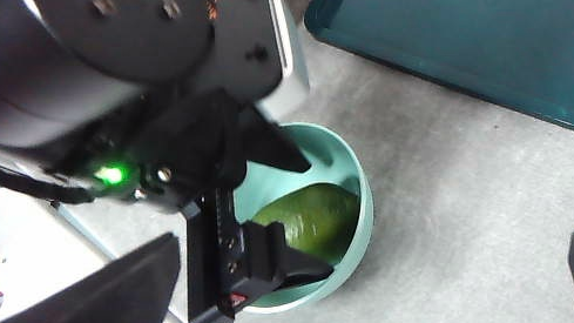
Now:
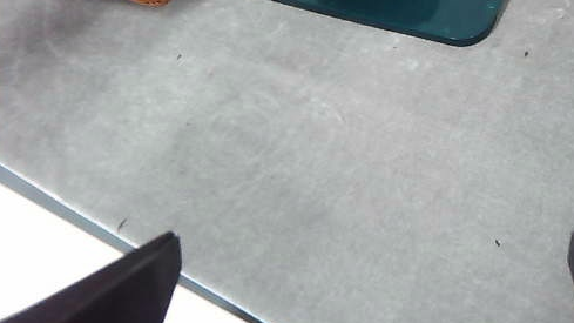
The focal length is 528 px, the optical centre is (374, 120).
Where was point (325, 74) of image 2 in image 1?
[412, 158]
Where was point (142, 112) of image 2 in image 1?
hidden
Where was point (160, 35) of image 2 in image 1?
hidden
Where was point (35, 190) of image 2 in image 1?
hidden
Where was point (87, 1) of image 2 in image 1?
hidden
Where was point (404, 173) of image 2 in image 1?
[507, 307]
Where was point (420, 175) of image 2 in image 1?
[527, 314]
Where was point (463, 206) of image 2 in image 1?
out of view
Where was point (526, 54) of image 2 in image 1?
out of view
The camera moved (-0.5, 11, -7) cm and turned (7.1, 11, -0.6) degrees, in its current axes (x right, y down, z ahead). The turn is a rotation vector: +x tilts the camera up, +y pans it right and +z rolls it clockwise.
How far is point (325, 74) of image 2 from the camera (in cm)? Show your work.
Match in image 1: (412, 158)
Lens distortion: small
With the camera's turn undone = (412, 158) rotated by (-7.1, -11, 0.6) degrees = (309, 225)
Parallax in y = 225 - 74 = 151 px
Pixels from centre = 225 - 120 = 105 px
Depth = (focal length * move down - pixels from centre * move ahead) / parallax = (528 * 11 - 105 * (-7)) / 151 = (5808 - (-735)) / 151 = 6543 / 151 = 43.3 cm
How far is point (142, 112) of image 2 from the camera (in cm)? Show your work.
Match in image 1: hidden, so can't triangulate
Depth: about 45.2 cm
